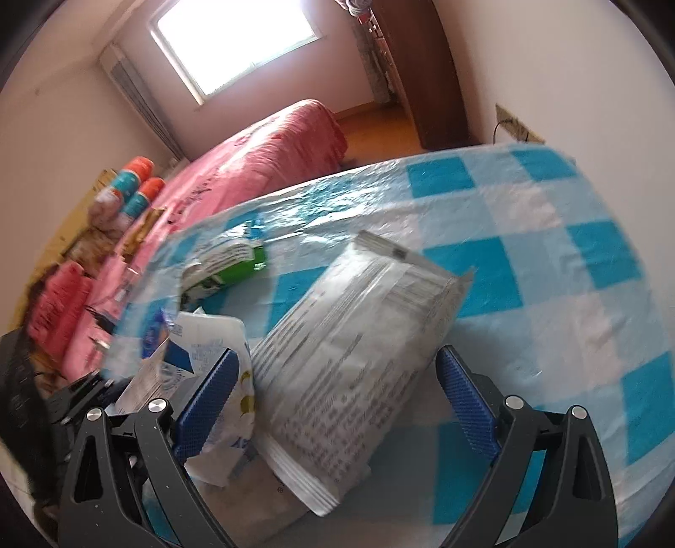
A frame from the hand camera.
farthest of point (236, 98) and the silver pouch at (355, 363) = Point (236, 98)
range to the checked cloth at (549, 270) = 12.2 cm
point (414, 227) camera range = 18.3 cm
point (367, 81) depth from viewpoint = 182.5 cm
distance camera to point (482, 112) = 84.7 cm
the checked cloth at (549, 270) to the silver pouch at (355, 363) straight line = 13.1 cm
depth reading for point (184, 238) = 34.0 cm
